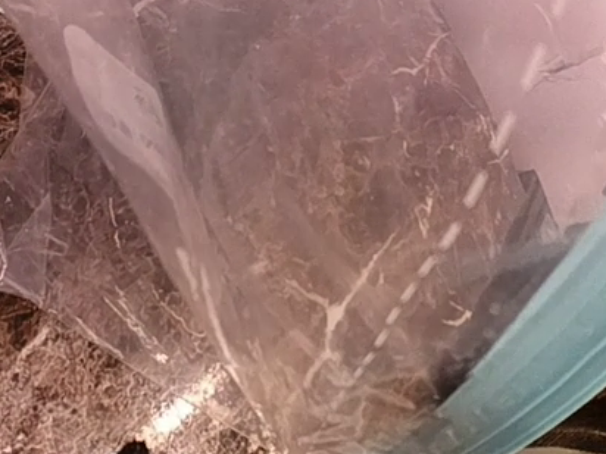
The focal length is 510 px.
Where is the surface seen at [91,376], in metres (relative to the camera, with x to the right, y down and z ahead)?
(-0.089, 0.065, 0.196)

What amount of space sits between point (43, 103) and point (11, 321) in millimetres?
99

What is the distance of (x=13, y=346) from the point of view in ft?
0.575

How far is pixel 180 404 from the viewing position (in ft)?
0.732

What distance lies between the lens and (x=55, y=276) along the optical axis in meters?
0.195

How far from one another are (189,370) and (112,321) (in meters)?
0.045

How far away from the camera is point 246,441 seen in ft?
0.800

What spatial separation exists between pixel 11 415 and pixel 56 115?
5.25 inches

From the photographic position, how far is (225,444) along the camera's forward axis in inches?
9.23

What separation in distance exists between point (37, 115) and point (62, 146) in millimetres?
19

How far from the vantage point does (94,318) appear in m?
0.203

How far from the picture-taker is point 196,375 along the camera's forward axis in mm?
233

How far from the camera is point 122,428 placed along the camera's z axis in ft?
0.656

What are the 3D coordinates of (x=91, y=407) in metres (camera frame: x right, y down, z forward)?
(-0.088, 0.078, 0.192)

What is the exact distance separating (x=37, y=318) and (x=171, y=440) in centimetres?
8.3

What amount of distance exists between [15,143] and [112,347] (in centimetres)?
9.9

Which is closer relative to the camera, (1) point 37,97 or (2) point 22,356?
(2) point 22,356

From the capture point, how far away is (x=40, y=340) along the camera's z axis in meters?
0.184

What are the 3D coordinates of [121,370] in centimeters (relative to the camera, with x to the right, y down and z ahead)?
(-7.9, 6.4, 20.7)
